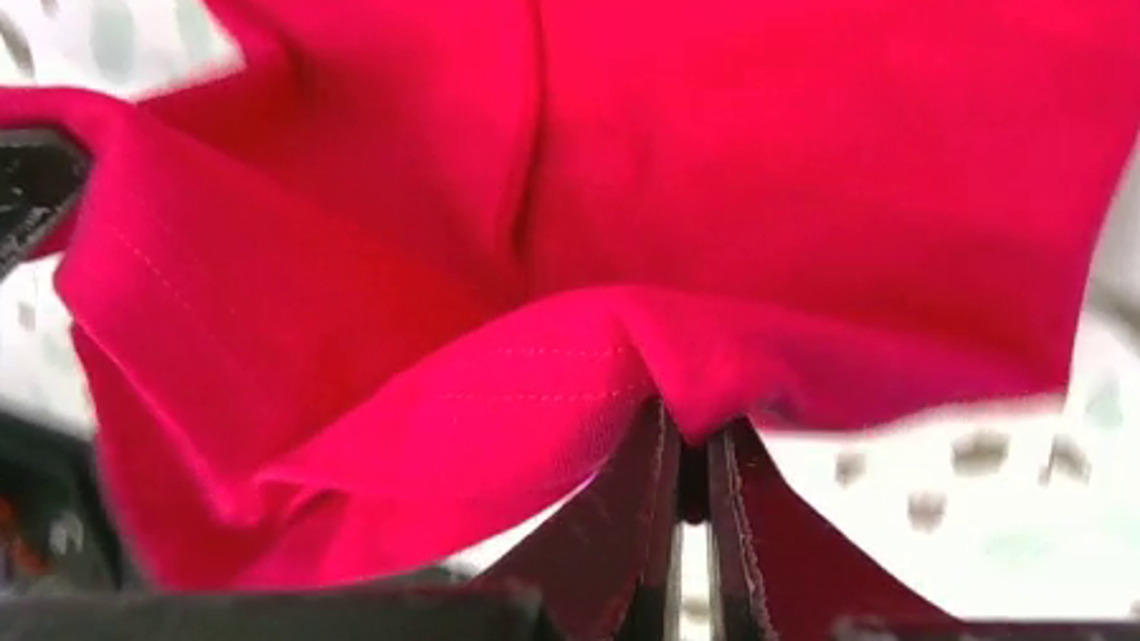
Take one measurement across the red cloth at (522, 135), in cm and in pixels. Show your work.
Physical size ≈ 18.7 cm
Edge pixels: (79, 135), (1133, 135)
Apparent size = 1133 − 79 = 1054 px
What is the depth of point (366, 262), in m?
0.198
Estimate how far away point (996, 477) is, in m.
0.223
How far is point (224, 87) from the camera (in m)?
0.227
